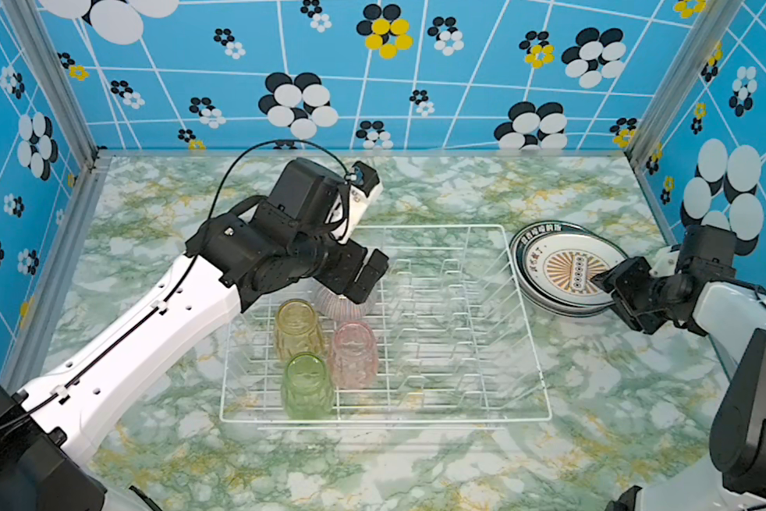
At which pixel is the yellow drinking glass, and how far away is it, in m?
(298, 329), 0.843 m
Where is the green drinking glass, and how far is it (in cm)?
(309, 393), 79.1 cm
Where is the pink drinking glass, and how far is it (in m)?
(354, 354), 0.829 m
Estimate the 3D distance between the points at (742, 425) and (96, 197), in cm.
108.4
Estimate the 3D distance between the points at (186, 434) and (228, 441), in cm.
6.6
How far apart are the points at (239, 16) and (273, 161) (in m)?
0.314
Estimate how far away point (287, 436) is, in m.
0.859
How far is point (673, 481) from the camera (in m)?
0.602
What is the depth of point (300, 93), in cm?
115.9
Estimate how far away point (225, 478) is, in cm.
82.3
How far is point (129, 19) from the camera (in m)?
1.027
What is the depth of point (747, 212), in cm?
94.5
